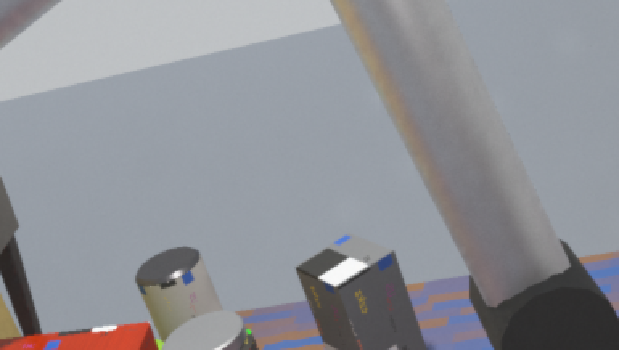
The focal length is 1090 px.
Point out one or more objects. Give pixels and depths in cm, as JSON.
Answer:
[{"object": "can", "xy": [176, 289], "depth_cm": 117.6}]

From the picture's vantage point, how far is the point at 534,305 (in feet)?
2.696

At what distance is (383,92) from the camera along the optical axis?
2.585 ft

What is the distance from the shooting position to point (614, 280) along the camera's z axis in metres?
1.084

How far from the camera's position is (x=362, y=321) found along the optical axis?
3.351 ft

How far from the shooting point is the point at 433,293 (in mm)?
1180

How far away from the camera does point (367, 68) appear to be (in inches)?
31.01

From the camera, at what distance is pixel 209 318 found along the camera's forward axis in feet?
3.408
